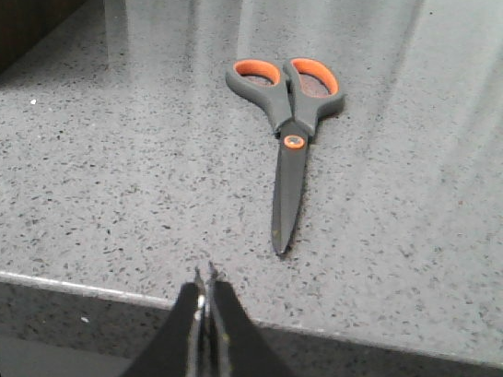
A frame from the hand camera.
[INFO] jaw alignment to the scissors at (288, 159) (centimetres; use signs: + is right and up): 4.2, 0.3
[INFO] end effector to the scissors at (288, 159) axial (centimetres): 12.8
